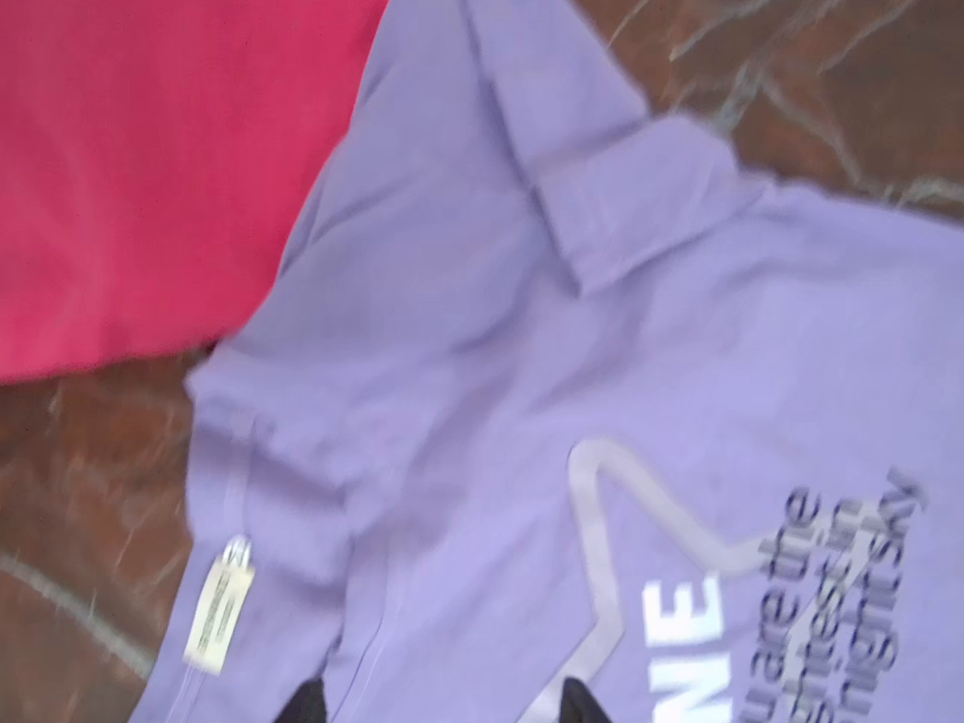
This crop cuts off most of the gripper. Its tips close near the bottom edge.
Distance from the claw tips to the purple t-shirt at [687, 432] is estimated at 161 mm.
